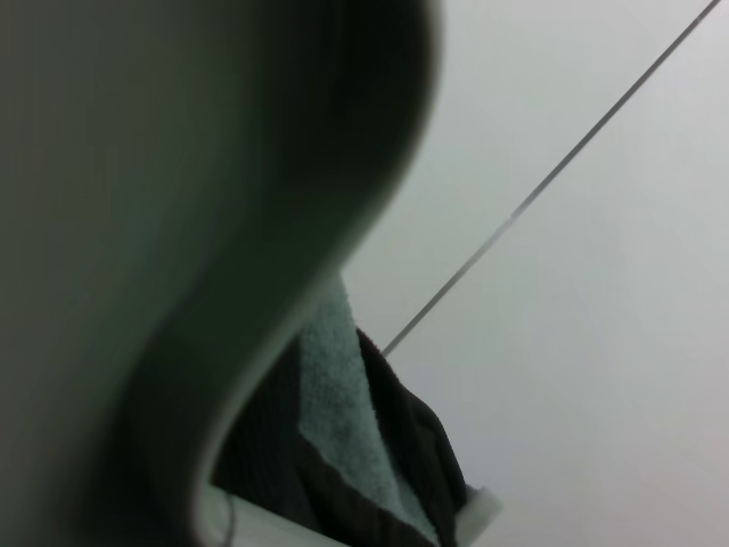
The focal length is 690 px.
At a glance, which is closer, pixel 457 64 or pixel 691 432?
pixel 457 64

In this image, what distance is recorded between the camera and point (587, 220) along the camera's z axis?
47.0cm

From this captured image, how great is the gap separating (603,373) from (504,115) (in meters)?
0.19

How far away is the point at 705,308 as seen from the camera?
501 mm

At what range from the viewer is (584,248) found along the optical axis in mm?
471

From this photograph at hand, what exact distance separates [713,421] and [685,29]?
277mm

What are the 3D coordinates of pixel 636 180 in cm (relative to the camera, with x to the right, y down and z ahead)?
(19.0, -6.6, 47.7)

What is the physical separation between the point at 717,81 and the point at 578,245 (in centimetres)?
15.5

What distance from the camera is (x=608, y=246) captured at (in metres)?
0.47

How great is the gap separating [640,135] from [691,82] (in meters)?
0.05

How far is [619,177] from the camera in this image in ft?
1.55

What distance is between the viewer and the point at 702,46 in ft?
1.58

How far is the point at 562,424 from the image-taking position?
475mm

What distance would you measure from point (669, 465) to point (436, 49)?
0.33 meters

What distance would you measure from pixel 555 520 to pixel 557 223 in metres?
0.20

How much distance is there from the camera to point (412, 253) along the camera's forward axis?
0.44 metres

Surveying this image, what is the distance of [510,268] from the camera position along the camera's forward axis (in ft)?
1.50

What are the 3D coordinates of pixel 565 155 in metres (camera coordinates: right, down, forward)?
(0.137, -0.080, 0.460)

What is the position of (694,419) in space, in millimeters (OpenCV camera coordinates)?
(242, 103, 505)

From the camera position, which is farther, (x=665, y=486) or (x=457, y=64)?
(x=665, y=486)
